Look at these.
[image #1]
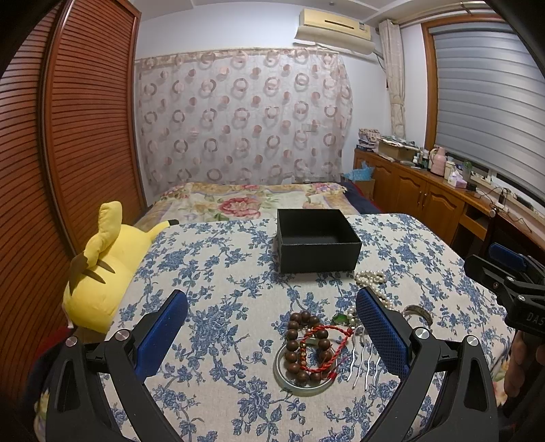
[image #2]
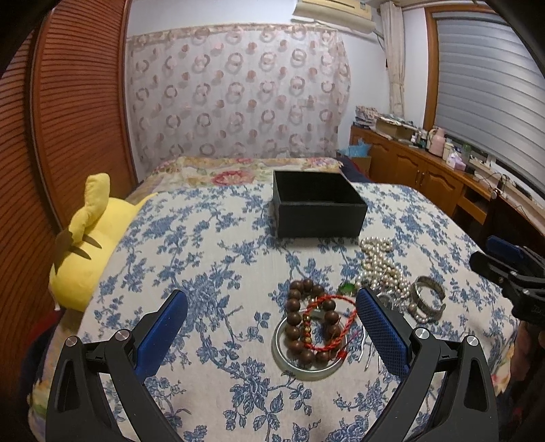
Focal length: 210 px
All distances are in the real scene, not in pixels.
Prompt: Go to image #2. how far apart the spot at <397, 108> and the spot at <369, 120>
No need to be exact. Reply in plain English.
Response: The distance separating the spot at <397, 108> and the spot at <369, 120> is roughly 36 centimeters.

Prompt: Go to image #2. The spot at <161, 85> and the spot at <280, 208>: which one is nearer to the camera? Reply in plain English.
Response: Of the spot at <161, 85> and the spot at <280, 208>, the lower depth value goes to the spot at <280, 208>.

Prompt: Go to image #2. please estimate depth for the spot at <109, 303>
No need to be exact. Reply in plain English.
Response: The distance between the lens and the spot at <109, 303> is 19 centimeters.

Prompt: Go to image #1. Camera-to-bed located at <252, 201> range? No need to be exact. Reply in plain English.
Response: The distance from the camera to the bed located at <252, 201> is 132 centimeters.

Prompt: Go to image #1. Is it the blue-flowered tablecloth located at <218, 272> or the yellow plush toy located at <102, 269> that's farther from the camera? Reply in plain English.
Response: Seen from the camera, of the blue-flowered tablecloth located at <218, 272> and the yellow plush toy located at <102, 269> the further one is the yellow plush toy.

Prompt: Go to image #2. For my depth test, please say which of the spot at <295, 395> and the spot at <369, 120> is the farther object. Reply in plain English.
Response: When the spot at <295, 395> and the spot at <369, 120> are compared by camera distance, the farther is the spot at <369, 120>.

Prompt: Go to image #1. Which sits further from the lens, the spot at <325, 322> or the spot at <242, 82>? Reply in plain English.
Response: In terms of distance to the camera, between the spot at <242, 82> and the spot at <325, 322> the larger belongs to the spot at <242, 82>.

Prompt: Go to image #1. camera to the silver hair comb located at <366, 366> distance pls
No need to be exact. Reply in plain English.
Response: In camera coordinates, the silver hair comb located at <366, 366> has a depth of 19 centimeters.

